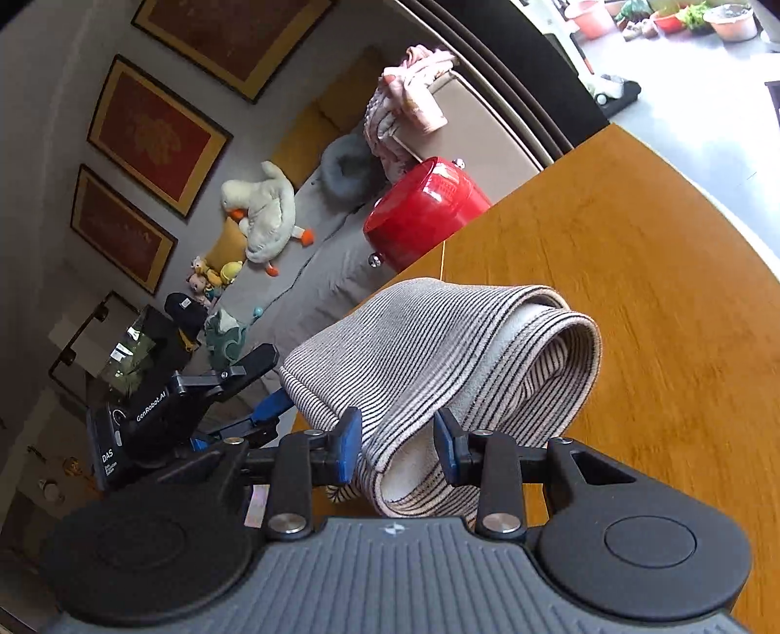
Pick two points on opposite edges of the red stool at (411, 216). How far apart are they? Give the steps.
True size ≈ 24.1 cm
Endpoints: (371, 245), (468, 176)
Apparent size = sqrt((468 - 371)^2 + (245 - 176)^2) = 119 px
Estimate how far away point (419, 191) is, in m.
0.643
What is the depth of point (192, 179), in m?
1.802
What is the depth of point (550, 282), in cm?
26.3
